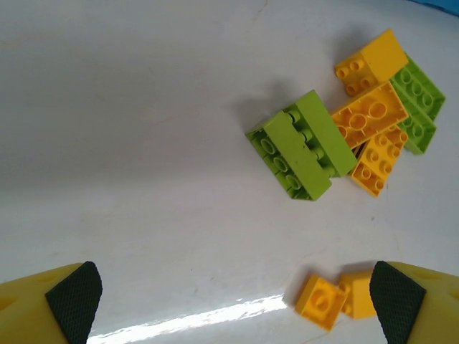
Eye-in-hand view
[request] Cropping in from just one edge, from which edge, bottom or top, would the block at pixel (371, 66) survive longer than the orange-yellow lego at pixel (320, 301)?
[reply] bottom
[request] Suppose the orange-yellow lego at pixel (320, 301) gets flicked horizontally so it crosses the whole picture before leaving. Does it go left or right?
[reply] left
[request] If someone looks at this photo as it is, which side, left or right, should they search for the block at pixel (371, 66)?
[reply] right
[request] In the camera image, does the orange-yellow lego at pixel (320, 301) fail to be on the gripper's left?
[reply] yes
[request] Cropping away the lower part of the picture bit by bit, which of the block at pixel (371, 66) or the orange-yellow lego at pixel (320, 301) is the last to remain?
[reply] the block
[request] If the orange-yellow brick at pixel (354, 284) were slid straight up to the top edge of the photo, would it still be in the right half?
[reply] yes
